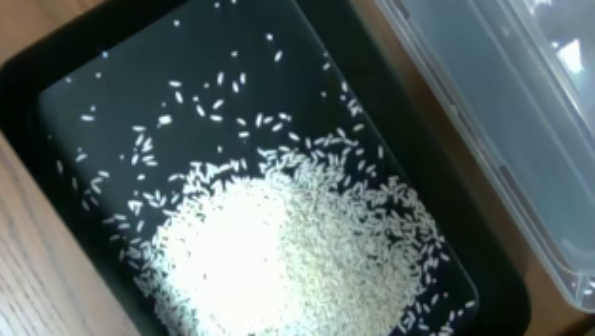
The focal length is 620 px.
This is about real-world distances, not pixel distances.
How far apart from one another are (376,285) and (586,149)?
0.434 ft

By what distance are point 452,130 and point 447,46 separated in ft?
0.162

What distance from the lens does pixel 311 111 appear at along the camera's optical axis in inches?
14.39

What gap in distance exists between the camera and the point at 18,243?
32.3 cm

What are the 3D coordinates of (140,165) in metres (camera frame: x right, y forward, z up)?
(-0.088, 0.340, 0.001)

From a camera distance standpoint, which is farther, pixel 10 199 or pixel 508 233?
pixel 508 233

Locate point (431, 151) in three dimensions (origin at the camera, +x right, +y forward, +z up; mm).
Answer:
(77, 371, 8)

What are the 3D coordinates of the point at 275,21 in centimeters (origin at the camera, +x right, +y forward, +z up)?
(-1.4, 36.6, 8.3)

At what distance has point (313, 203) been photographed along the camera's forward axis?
36.0 cm

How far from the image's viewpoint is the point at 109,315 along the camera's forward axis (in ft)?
1.079

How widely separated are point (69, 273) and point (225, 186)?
0.325 feet

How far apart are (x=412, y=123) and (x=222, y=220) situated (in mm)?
124

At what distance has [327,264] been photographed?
0.358 m

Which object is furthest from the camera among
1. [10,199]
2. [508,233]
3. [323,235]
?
[508,233]

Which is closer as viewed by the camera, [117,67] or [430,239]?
[117,67]

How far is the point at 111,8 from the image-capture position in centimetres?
33.0

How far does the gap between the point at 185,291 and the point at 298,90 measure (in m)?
0.131

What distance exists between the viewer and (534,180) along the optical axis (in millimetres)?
364

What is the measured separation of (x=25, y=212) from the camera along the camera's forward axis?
1.066 feet

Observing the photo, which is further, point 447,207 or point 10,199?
point 447,207

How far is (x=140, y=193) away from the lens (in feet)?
1.110

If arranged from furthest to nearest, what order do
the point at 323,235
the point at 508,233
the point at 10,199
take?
the point at 508,233 > the point at 323,235 > the point at 10,199

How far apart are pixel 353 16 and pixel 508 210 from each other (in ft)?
0.489
